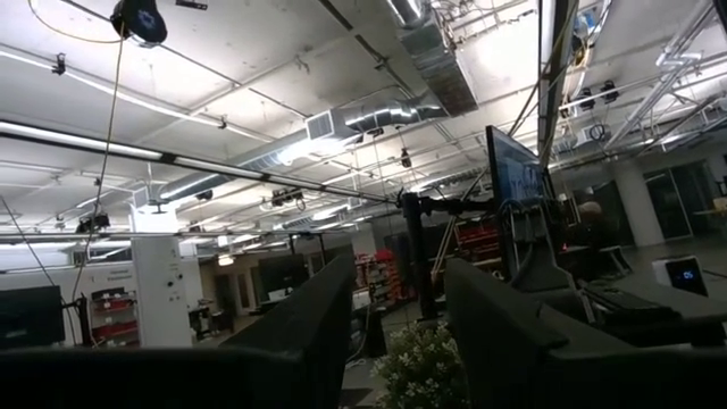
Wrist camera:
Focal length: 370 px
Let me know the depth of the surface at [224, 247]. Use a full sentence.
From where the picture was taken, the surface at [224, 247] is about 505 cm away.
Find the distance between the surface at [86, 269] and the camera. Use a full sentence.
From the lens, the surface at [86, 269] is about 460 cm away.
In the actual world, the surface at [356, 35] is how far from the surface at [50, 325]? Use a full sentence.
The estimated distance from the surface at [50, 325] to the surface at [356, 35] is 330 cm.
